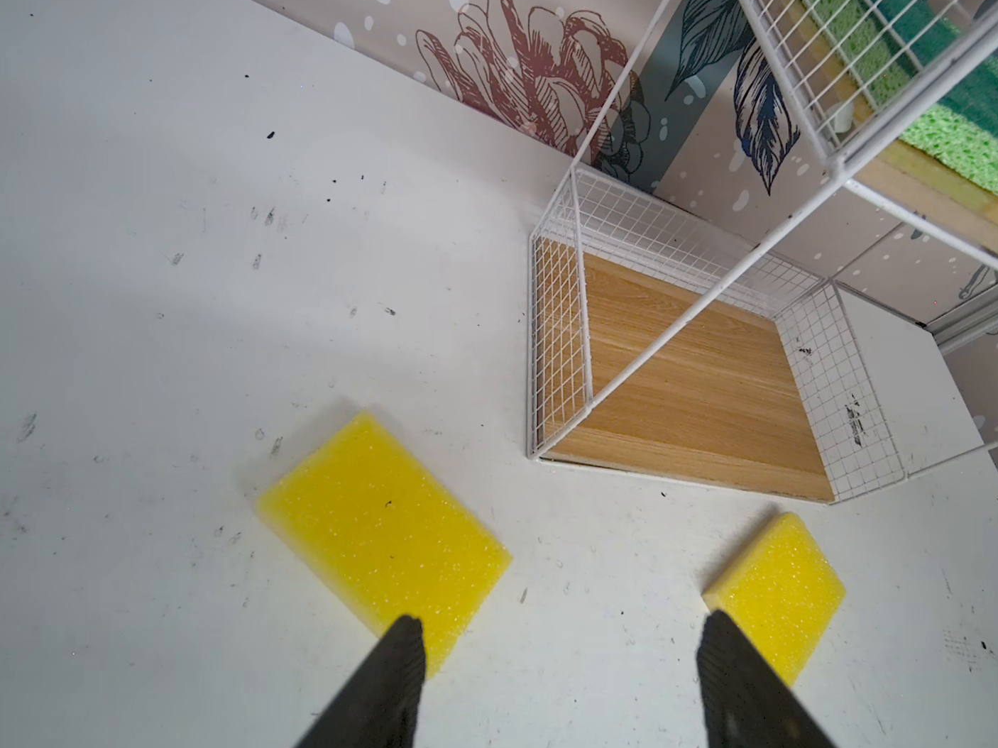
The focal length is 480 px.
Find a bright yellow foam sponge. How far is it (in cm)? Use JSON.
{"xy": [360, 509], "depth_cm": 24.3}
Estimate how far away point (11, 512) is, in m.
0.202
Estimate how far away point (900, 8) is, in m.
0.173
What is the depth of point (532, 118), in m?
0.535
